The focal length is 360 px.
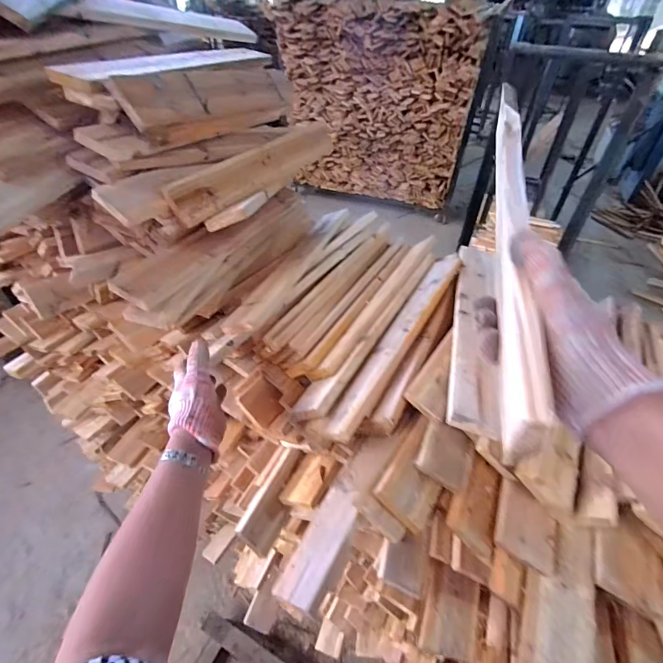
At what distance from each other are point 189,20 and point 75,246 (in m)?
0.58

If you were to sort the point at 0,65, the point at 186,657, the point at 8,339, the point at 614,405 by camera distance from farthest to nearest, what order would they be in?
the point at 186,657
the point at 8,339
the point at 0,65
the point at 614,405

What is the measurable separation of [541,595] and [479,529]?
0.10 metres

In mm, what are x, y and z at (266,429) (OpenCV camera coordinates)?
(-117, 177, 659)

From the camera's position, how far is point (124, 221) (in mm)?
559

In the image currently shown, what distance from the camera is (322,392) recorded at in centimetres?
54.2

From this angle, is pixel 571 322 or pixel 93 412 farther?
pixel 93 412

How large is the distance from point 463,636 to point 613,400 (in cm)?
49.8

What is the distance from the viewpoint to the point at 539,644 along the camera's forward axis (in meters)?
0.43

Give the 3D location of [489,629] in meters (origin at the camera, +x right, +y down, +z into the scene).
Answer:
(0.278, 0.522, 0.638)

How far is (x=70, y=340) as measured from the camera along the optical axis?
1008mm

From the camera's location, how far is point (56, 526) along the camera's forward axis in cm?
151.6

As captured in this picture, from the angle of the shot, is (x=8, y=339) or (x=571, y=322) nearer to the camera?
(x=571, y=322)

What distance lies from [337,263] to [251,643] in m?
1.46

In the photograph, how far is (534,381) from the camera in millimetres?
238

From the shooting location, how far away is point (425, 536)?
596 mm

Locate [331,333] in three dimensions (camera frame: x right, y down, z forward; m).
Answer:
(0.000, 0.003, 0.662)

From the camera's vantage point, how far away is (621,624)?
51.9cm

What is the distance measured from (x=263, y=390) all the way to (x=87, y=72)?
562mm

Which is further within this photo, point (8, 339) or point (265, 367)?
point (8, 339)

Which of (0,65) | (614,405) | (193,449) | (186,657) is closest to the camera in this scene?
(614,405)

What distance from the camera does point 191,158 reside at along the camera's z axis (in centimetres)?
64.9

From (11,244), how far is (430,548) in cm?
116.7
